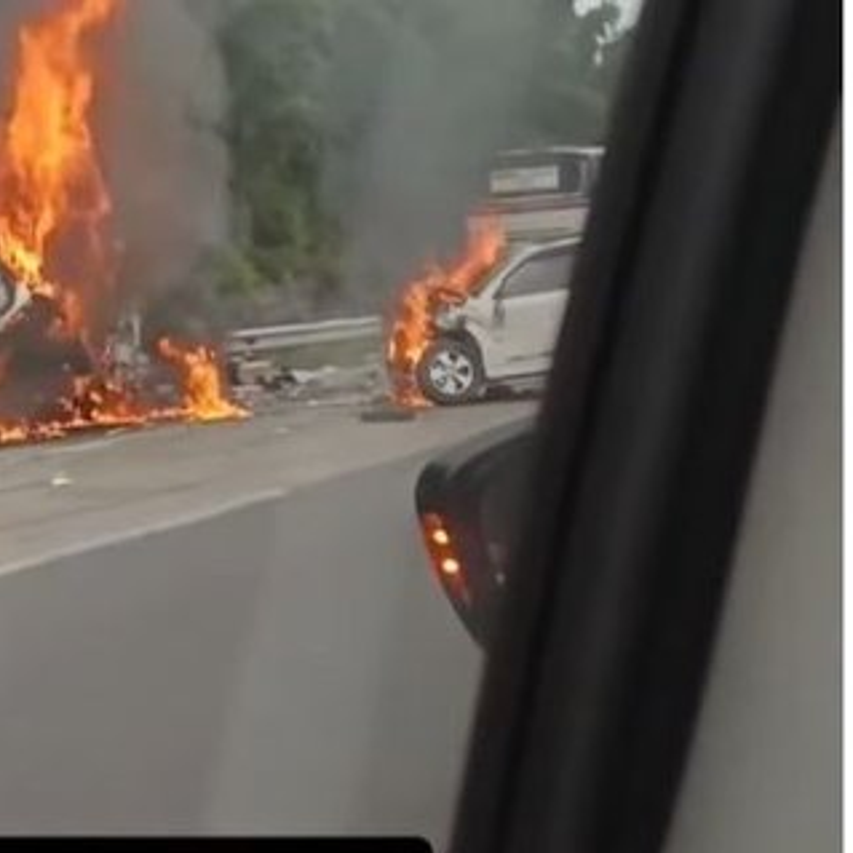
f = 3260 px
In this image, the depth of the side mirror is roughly 272 centimeters.
